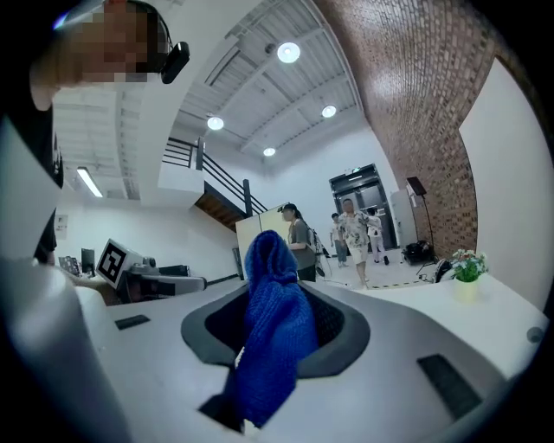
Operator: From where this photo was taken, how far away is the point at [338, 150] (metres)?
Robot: About 4.993 m.
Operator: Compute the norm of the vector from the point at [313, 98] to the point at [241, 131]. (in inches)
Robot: About 136.4 in.
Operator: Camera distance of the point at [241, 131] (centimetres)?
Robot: About 531.7 cm.
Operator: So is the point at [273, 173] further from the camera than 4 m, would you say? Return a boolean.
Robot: True
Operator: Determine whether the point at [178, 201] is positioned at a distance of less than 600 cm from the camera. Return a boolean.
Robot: True
